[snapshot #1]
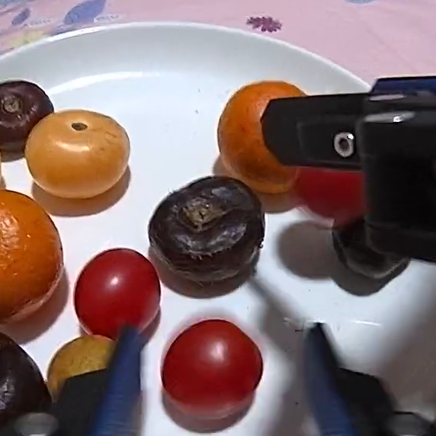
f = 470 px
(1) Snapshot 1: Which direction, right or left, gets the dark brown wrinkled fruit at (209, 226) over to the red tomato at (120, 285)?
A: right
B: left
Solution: B
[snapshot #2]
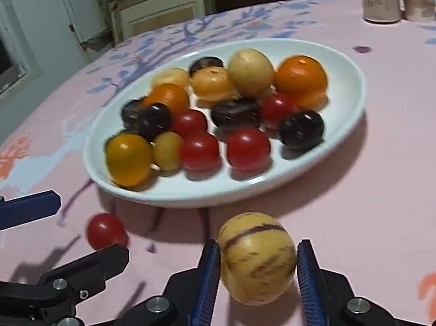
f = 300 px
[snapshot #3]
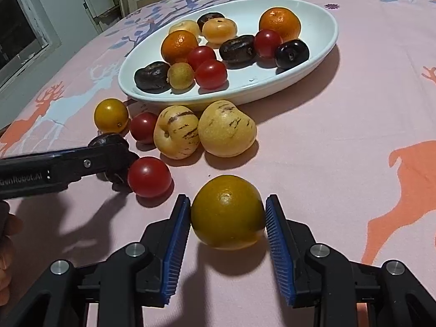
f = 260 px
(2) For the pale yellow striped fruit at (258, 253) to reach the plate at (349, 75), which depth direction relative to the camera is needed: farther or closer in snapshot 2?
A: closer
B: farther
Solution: B
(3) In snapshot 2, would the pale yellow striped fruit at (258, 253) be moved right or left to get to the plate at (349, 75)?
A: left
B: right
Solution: B
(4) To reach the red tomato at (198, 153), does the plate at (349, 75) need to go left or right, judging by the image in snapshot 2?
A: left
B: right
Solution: A
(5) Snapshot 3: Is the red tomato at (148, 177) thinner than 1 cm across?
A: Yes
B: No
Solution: B
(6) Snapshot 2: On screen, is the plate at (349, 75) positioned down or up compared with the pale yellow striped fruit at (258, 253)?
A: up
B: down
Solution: A
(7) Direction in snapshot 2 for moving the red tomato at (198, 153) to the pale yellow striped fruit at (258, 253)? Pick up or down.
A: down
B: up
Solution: A
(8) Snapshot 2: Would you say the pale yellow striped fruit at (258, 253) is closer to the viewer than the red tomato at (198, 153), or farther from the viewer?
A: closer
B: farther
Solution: A
